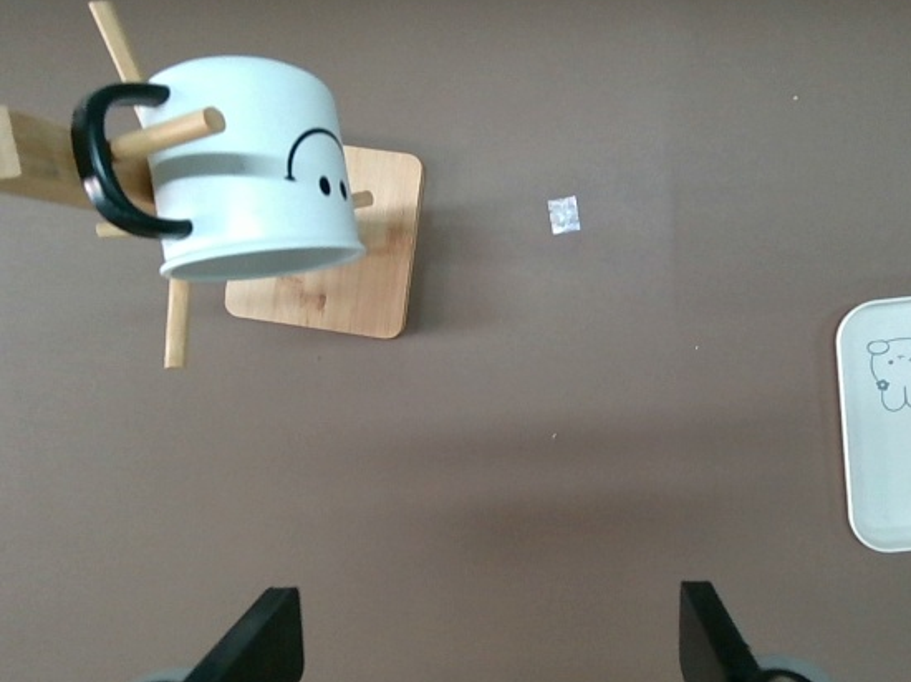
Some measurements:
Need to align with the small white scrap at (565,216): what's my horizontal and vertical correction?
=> 0.036 m to the right / 0.149 m up
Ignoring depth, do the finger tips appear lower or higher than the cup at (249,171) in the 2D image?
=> lower
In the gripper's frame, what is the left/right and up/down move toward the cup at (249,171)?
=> 0.114 m to the left / 0.132 m up
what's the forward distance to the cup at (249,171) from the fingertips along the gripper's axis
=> 0.124 m
